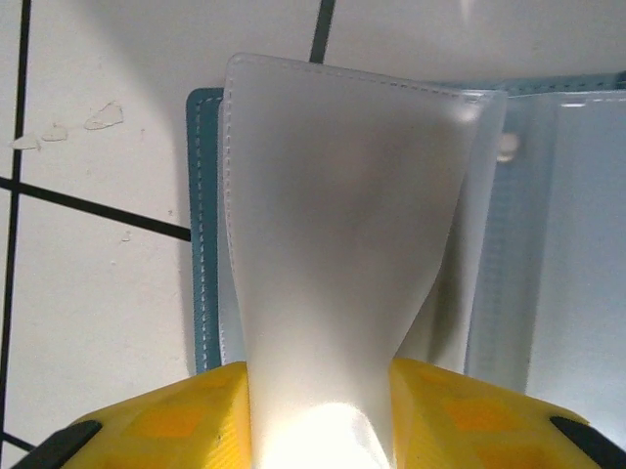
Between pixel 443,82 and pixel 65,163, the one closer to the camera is pixel 443,82.
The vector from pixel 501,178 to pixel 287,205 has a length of 51mm.
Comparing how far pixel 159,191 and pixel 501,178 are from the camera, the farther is pixel 159,191.
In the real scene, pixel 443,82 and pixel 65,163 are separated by 120mm, point to point.
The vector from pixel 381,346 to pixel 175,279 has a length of 67mm.
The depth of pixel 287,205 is 94mm.
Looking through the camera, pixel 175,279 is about 122mm away.
